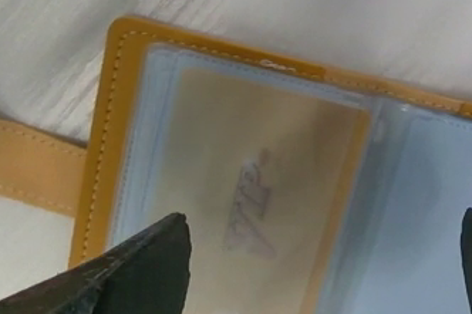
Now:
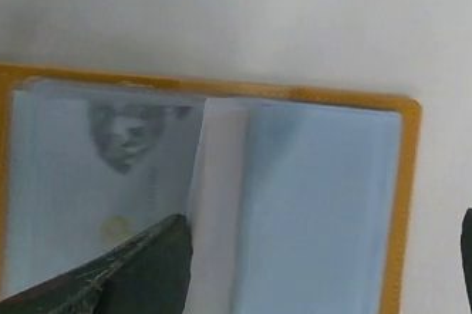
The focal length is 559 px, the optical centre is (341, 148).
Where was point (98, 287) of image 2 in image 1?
on the gripper
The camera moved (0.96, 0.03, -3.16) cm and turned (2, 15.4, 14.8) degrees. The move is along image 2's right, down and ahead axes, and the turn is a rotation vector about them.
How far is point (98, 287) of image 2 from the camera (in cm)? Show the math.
In image 1: it moves with the camera, so can't triangulate
Depth by eye ≈ 9.2 cm
